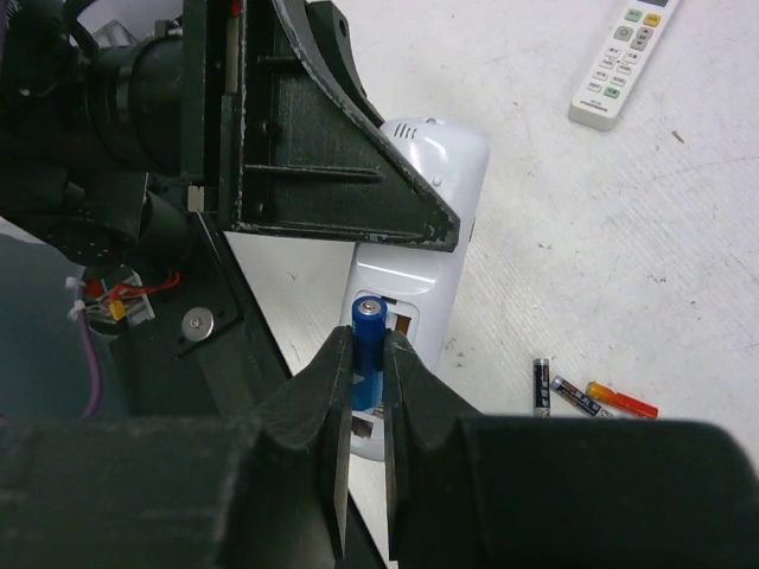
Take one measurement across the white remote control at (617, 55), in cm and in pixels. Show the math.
Physical size ≈ 3.3 cm
Edge pixels: (603, 48), (641, 68)
Apparent size = √((641 - 603)² + (68 - 48)²) = 43 px
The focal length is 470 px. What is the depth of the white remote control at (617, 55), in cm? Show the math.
Depth = focal length · physical size / apparent size = 470 · 3.3 / 43 = 36.1 cm
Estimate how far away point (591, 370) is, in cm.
31.8
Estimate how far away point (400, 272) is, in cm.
18.0
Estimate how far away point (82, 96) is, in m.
0.197
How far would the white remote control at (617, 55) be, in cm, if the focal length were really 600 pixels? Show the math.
Depth = focal length · physical size / apparent size = 600 · 3.3 / 43 = 46.0 cm
